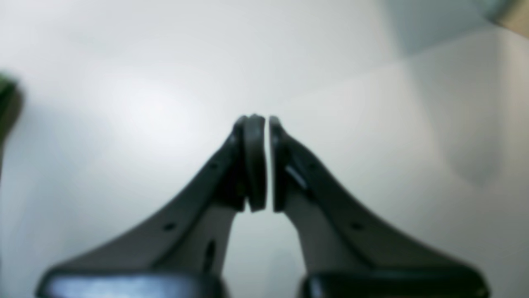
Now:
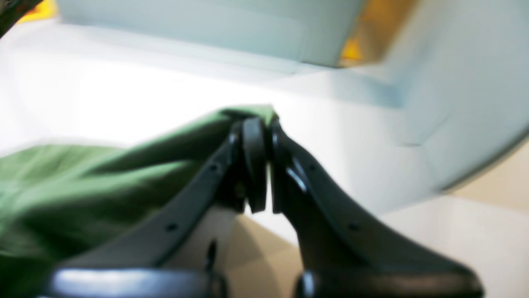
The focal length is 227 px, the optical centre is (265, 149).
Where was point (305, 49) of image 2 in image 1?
out of view
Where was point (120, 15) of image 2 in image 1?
out of view
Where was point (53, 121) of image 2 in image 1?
out of view
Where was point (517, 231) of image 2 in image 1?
out of view
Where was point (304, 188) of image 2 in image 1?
on the gripper
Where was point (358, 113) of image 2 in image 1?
out of view
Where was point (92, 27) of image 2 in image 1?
out of view
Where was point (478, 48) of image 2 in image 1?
out of view
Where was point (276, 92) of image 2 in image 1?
out of view
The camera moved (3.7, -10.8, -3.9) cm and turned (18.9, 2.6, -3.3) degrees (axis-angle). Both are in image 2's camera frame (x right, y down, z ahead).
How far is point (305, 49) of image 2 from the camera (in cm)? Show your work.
In image 1: out of view, so can't triangulate
Depth ≈ 55.3 cm
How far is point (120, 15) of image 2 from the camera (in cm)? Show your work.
In image 1: out of view, so can't triangulate
Depth ≈ 54.3 cm
